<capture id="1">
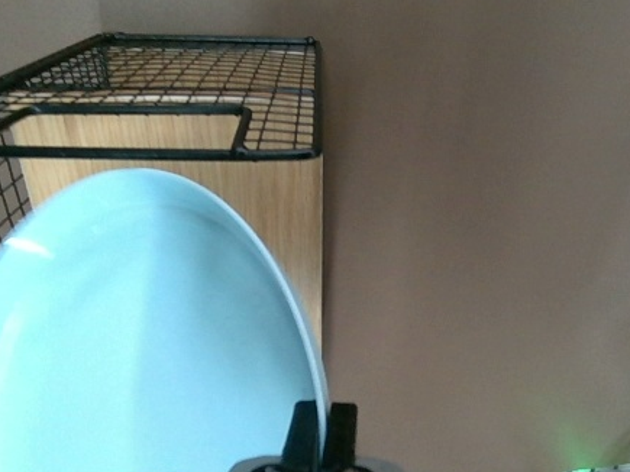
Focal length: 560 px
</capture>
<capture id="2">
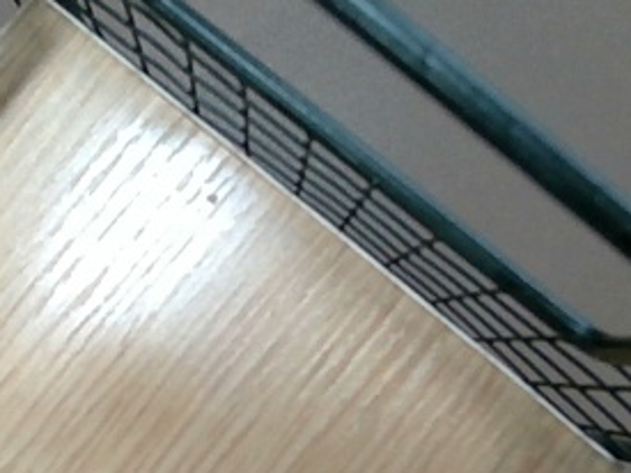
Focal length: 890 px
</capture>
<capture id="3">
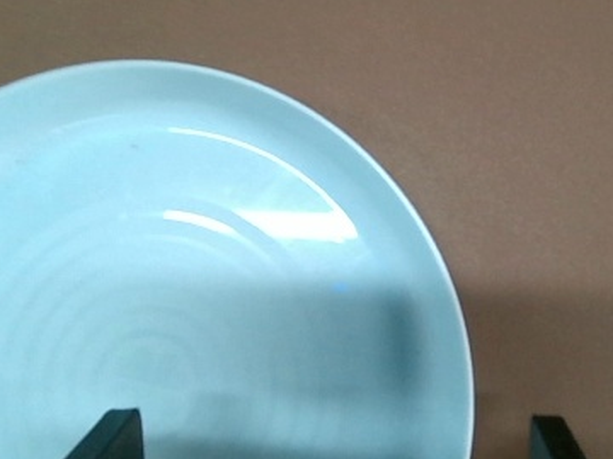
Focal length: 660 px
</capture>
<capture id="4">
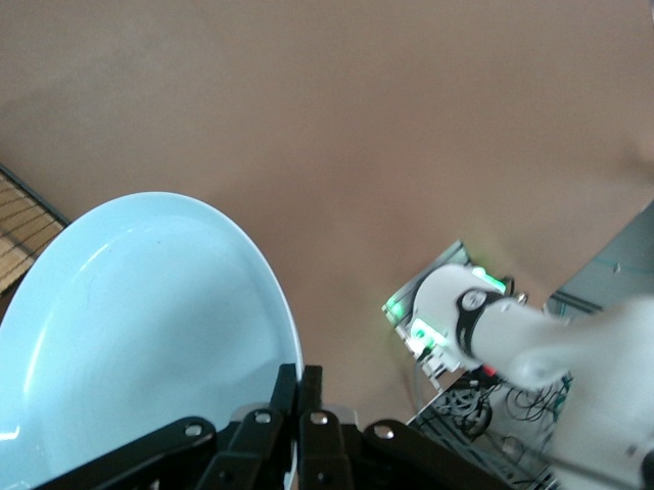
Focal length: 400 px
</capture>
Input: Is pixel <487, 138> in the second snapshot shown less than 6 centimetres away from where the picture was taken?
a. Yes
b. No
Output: b.
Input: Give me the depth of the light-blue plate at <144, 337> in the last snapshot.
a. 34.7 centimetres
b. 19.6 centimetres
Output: b.
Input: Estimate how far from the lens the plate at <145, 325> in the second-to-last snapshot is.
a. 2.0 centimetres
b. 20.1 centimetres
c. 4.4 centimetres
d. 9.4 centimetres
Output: b.
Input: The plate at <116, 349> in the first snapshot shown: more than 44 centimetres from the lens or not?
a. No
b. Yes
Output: a.
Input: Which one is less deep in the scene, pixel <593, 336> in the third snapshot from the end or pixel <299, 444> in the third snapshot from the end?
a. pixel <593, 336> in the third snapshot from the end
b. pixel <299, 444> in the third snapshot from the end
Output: a.
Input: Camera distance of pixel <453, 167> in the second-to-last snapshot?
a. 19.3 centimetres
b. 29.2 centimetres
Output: a.
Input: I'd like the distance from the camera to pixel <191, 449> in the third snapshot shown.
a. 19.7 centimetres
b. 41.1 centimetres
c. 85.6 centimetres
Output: a.
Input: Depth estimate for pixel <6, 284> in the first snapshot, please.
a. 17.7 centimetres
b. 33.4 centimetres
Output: a.
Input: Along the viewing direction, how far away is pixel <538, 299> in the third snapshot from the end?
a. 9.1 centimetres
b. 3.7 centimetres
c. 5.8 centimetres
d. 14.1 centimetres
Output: d.
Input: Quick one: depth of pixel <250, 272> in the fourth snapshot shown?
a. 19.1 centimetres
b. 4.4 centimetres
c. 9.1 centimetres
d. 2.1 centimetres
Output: a.
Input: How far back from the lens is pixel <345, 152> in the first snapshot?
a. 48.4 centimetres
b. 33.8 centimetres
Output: a.
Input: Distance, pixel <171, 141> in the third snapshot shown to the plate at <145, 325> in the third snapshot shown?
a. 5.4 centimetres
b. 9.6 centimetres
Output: a.
